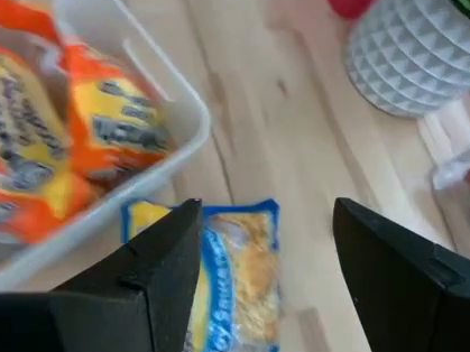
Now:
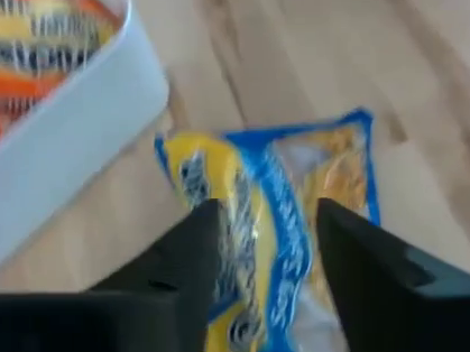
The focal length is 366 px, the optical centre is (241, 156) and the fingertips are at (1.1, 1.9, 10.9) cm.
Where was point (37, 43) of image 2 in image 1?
[122, 124]
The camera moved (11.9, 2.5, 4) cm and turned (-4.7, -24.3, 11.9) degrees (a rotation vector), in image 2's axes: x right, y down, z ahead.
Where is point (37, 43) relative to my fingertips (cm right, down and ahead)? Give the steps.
Match in image 1: (122, 124)
Lens distortion: small
With the camera's turn undone = (122, 124) rotated by (4.7, 24.3, -11.9) degrees = (273, 104)
Shift in x = 273 - 37 = 236 px
Pixels from centre = 273 - 241 = 32 px
Depth = (focal length · move right - pixels from centre · move ahead) / shift = (366 · 11.9 - 32 · 4) / 236 = (4355.4 - 128) / 236 = 4227.4 / 236 = 17.9 cm
Right of the camera = (x - centre x) · depth / focal length = (37 - 241) · 17.9 / 366 = -10.0 cm
Down from the camera = (y - centre y) · depth / focal length = (43 - 156) · 17.9 / 366 = -5.5 cm
From the fingertips = (right, down, depth) - fingertips = (-10.0, -5.5, 17.9) - (1.1, 1.9, 10.9) = (-11.1, -7.4, 7.0) cm
Between the fingers? no
